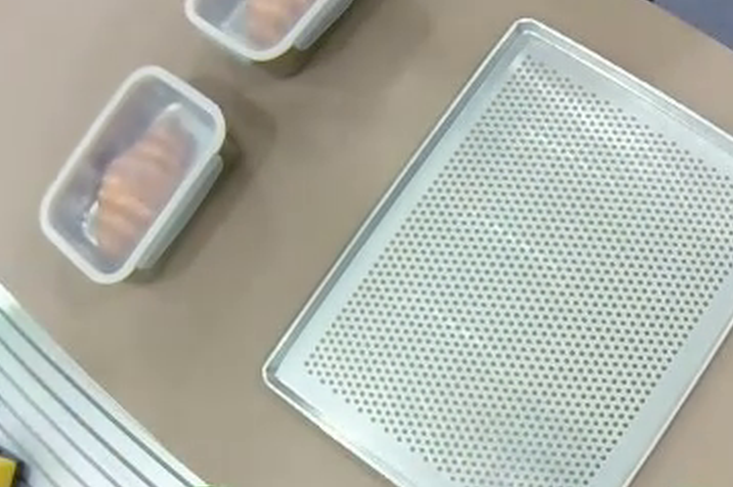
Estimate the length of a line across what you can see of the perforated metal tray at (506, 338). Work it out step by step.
Real span: about 30.7 cm
Edge pixels: (391, 191), (685, 396)
Span in pixels = sqrt((685 - 391)^2 + (396 - 191)^2) = 358 px
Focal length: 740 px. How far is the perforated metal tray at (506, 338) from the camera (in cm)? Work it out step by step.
Distance from the camera = focal length * real span / span in pixels = 740 * 30.7 / 358 = 63.5 cm
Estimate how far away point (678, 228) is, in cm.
61.3
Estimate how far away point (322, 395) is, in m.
0.629
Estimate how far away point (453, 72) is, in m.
0.665
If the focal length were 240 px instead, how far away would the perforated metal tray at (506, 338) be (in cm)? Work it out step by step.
Distance from the camera = focal length * real span / span in pixels = 240 * 30.7 / 358 = 20.6 cm
